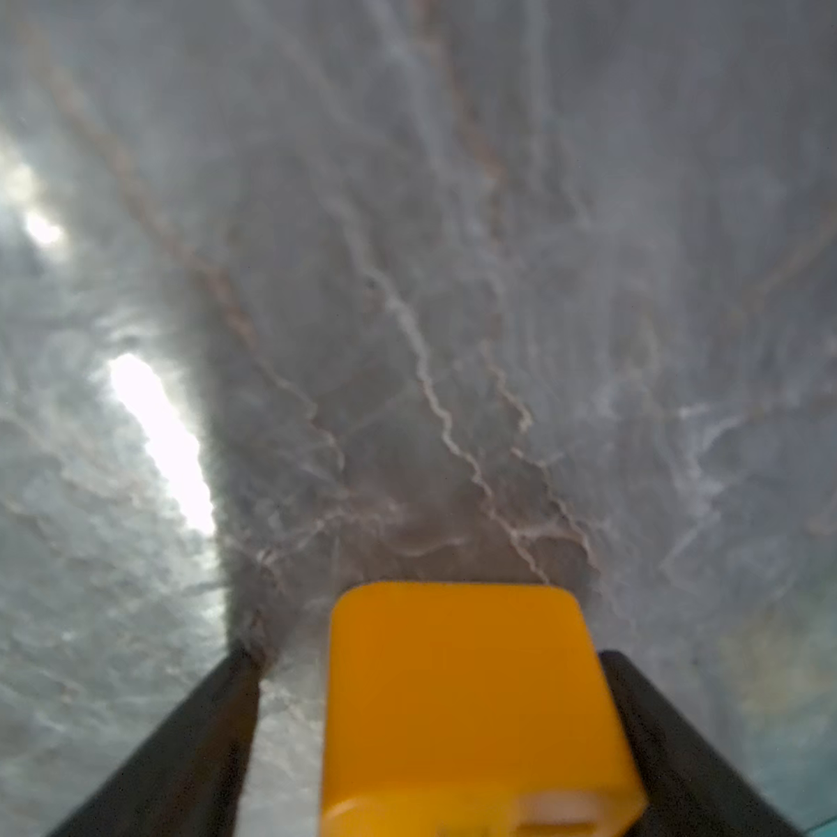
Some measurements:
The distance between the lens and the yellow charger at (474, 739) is 6.6 cm.
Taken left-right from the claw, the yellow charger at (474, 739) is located 0.9 cm right.
